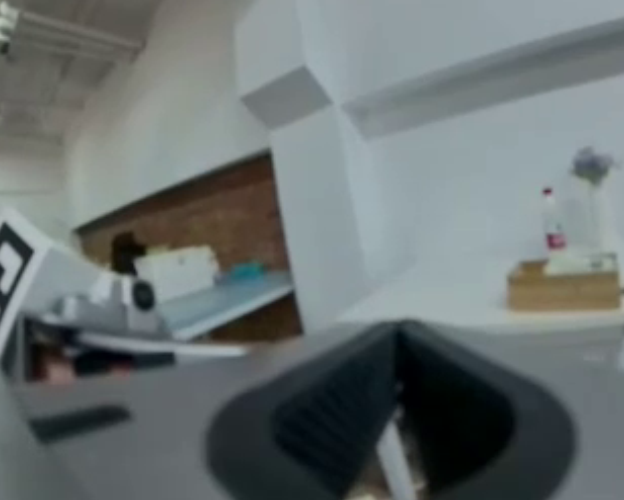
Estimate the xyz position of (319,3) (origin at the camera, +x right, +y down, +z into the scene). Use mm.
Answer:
(-29, -1116, 1127)

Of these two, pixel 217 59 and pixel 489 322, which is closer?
pixel 489 322

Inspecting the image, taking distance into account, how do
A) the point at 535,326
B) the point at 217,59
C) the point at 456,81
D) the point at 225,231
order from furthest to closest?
the point at 225,231 > the point at 217,59 > the point at 456,81 > the point at 535,326

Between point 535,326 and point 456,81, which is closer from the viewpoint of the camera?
point 535,326

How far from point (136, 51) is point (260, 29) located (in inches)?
91.40

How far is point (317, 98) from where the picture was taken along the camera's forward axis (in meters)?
1.177

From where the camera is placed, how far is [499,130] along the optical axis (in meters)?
0.927

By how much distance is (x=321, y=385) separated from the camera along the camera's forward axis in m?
0.081

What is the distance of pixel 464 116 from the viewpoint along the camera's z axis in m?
0.998

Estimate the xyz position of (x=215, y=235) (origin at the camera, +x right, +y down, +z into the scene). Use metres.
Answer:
(-0.690, -0.088, 2.253)

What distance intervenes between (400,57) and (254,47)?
681mm

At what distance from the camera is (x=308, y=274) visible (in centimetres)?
144.6

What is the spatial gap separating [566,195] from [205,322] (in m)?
1.412

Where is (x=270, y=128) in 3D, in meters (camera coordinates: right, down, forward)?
(-0.220, -0.577, 1.428)

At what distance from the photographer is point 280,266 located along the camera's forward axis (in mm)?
1870

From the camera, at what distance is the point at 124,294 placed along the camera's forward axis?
0.182 m

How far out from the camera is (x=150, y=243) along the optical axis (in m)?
3.025

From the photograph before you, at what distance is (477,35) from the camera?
2.496 ft

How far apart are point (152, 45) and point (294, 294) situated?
2555 millimetres

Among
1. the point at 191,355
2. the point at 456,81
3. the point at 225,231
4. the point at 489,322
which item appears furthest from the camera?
the point at 225,231

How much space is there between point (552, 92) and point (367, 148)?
0.817 m

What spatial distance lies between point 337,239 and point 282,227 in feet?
1.891

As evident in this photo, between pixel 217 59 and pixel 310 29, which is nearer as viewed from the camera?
pixel 310 29
